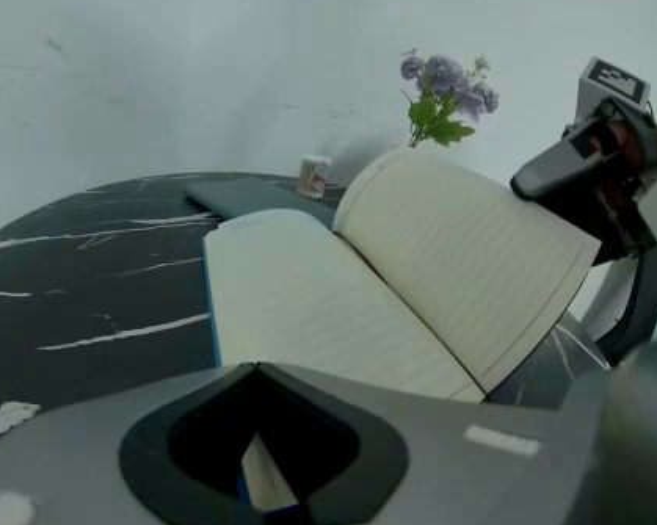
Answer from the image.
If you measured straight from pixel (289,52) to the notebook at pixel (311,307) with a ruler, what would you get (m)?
About 0.617 m
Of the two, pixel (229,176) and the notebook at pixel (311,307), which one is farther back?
Pixel (229,176)
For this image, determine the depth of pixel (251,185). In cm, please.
About 37.2 cm
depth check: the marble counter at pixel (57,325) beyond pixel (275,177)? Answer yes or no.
No
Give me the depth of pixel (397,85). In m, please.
About 0.500 m
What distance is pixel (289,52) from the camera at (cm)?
About 45.1 cm
